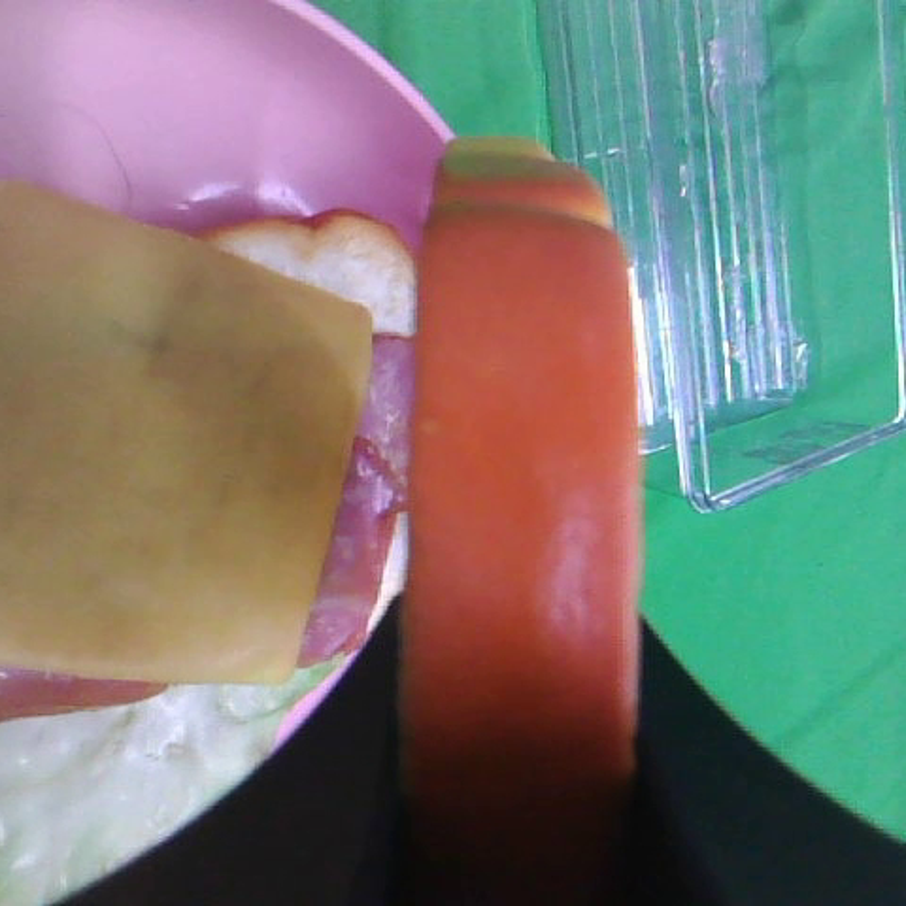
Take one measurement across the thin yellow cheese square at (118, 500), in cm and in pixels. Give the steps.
Physical size ~ 8.2 cm
Edges: (69, 672), (193, 241)
Apparent size = sqrt((193 - 69)**2 + (672 - 241)**2) = 448 px
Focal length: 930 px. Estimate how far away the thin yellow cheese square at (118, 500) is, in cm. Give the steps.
Depth = focal length * physical size / apparent size = 930 * 8.2 / 448 = 17.0 cm
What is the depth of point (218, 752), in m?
0.186
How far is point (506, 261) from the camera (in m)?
0.077
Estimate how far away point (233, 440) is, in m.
0.182
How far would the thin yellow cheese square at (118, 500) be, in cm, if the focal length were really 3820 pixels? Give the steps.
Depth = focal length * physical size / apparent size = 3820 * 8.2 / 448 = 69.9 cm
